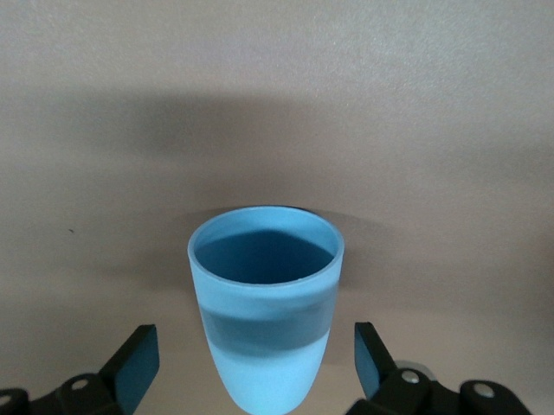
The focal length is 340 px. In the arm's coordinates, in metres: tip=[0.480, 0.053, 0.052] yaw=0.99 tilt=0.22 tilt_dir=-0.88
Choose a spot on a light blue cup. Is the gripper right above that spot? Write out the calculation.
Light blue cup: pixel (266, 263)
Where the gripper would land: (257, 326)
Error right in the picture ~ -0.001 m
Error up in the picture ~ 0.005 m
Picture right, in the arm's axes = (cos(yaw), sin(yaw)) = (cos(0.99), sin(0.99)) = (0.549, 0.836)
Picture up, in the arm's axes = (-sin(yaw), cos(yaw)) = (-0.836, 0.549)
Move = error right * picture right + error up * picture up = -0.001 * (0.549, 0.836) + 0.005 * (-0.836, 0.549) = (-0.005, 0.002) m
New position = tip + move = (0.480, 0.053) + (-0.005, 0.002) = (0.475, 0.055) m
Length of the move = sqrt((-0.005)**2 + 0.002**2) = 0.005 m
Lined up (within 0.02 m)? 0.005 < 0.02, so yes
